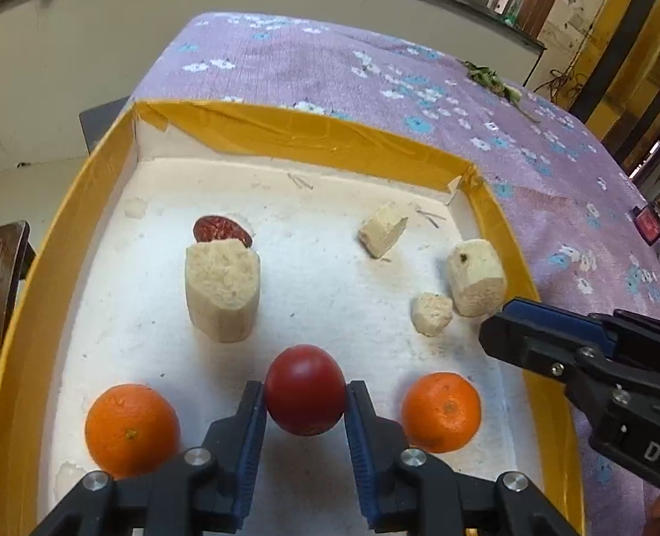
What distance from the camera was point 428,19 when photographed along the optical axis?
99.5 cm

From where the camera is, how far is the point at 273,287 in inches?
6.41

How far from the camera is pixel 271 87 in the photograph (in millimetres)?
300

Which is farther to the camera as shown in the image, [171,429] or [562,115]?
[562,115]

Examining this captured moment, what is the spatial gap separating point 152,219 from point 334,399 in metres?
0.13

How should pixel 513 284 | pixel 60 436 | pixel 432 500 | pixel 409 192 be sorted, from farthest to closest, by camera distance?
pixel 409 192 → pixel 513 284 → pixel 60 436 → pixel 432 500

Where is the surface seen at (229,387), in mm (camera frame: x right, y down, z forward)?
(-40, 48, 129)

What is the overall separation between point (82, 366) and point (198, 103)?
0.15 metres

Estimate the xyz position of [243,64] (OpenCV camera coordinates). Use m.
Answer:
(-0.087, -0.223, 0.319)

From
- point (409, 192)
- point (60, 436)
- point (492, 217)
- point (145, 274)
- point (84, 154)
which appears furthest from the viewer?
point (84, 154)

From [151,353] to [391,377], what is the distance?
10.8 centimetres

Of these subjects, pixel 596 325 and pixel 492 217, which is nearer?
pixel 596 325

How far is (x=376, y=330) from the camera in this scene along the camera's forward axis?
0.545 ft

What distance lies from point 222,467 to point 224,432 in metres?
0.01

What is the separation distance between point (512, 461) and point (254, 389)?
0.14 meters

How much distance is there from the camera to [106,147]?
0.454 ft

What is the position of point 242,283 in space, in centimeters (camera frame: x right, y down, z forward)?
(-3.2, 0.6, 12.4)

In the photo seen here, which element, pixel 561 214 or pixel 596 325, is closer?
pixel 596 325

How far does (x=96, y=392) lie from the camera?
0.355 ft

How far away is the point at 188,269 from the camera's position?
0.12 m

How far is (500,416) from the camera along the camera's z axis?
158 mm

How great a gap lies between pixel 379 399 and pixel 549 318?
8.6 cm

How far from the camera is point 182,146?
189 mm
